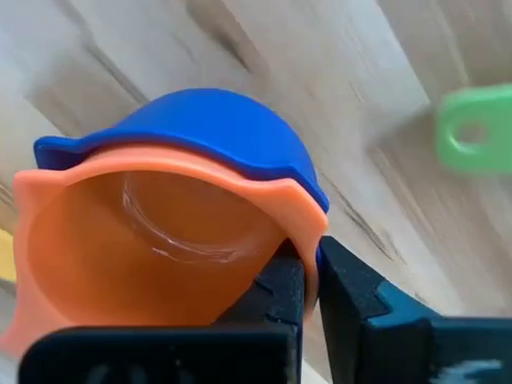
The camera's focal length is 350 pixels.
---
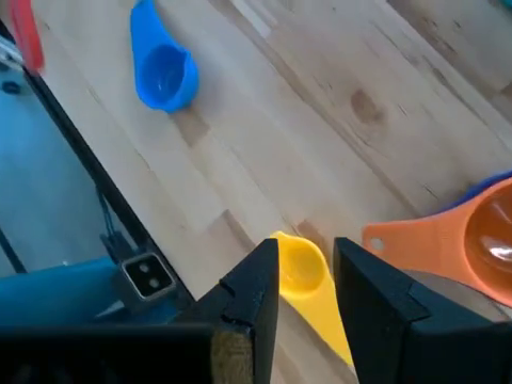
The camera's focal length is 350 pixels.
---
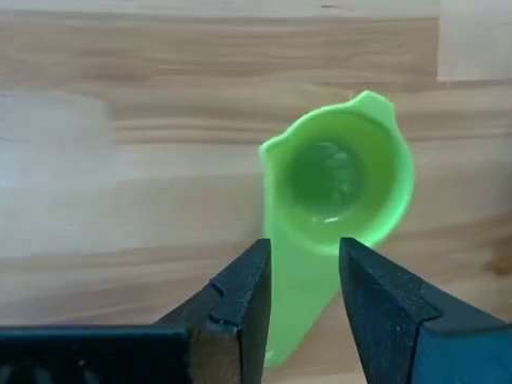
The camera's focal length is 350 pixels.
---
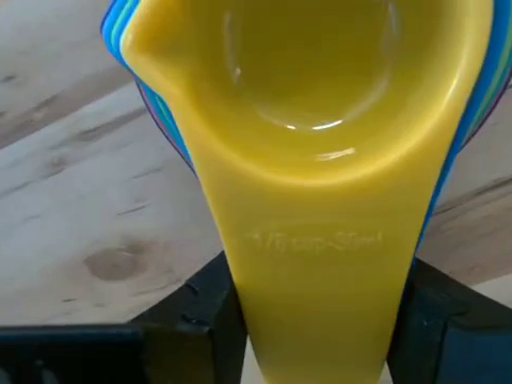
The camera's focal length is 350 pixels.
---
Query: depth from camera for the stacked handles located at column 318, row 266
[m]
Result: 0.070 metres
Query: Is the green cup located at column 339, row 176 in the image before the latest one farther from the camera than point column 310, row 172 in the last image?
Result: yes
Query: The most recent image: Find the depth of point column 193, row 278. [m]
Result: 0.076 metres
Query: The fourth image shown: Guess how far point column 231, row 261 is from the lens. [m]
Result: 0.073 metres
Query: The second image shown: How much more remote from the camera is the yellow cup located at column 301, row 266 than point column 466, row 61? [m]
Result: 0.055 metres
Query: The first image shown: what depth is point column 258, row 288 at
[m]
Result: 0.071 metres
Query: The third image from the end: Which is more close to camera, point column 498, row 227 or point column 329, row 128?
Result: point column 498, row 227
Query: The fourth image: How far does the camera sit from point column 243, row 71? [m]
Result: 0.067 metres
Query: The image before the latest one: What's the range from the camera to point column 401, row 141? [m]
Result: 0.150 metres
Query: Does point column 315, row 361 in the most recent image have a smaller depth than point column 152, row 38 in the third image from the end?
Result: yes
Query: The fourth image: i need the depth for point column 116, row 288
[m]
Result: 0.167 metres
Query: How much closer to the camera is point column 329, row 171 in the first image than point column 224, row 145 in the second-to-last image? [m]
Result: 0.024 metres
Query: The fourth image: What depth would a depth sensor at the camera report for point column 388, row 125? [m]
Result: 0.061 metres
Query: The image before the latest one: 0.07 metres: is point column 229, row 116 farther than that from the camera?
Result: yes
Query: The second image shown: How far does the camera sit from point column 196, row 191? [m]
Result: 0.357 metres
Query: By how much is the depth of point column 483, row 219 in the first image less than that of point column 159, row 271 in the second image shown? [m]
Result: 0.200 metres
